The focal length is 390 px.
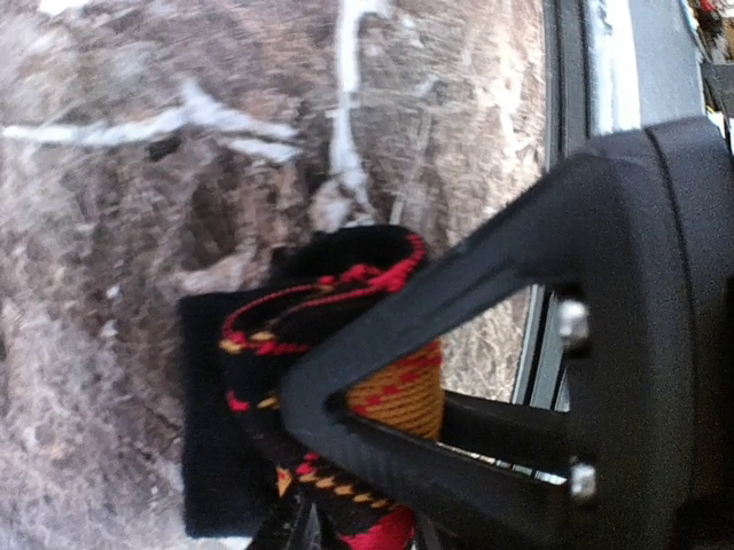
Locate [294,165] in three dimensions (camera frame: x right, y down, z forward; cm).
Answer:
(-1.6, -2.7, 9.4)

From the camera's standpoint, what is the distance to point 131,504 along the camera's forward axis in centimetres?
7.9

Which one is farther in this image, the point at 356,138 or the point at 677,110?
the point at 677,110

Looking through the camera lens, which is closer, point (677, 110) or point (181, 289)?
point (181, 289)

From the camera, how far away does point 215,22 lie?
0.077 meters

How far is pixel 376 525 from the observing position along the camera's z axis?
0.244 ft

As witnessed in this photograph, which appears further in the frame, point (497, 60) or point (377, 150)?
point (497, 60)

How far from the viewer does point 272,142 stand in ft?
0.295

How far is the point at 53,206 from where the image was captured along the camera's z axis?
0.065 meters

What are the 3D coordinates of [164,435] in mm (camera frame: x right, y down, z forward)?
(-47, 39, 84)

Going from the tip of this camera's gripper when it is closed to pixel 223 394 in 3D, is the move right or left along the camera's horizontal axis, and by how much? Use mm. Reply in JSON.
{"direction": "left", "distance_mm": 35}

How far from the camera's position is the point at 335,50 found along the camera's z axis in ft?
0.311

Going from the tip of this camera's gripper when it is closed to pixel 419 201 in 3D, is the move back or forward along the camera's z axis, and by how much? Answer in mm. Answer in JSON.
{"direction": "forward", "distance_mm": 24}

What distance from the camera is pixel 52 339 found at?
0.068 metres

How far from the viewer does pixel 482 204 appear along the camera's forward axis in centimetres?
13.2

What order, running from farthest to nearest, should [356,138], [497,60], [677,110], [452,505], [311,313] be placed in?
1. [677,110]
2. [497,60]
3. [356,138]
4. [311,313]
5. [452,505]

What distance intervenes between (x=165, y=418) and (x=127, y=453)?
1.4 centimetres

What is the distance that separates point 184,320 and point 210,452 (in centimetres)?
3.6

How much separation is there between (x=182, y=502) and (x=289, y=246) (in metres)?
0.075

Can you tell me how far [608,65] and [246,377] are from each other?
249mm

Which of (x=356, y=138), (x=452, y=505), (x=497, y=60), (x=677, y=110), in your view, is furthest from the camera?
(x=677, y=110)

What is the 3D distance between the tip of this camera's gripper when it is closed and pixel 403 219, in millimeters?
75

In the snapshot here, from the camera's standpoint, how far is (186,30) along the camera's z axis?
0.074 meters

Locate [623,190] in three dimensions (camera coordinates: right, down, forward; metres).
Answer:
(0.029, -0.009, 0.036)

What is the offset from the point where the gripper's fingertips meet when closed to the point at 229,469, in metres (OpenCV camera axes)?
(-0.036, -0.003, 0.000)

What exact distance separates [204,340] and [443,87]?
104 millimetres
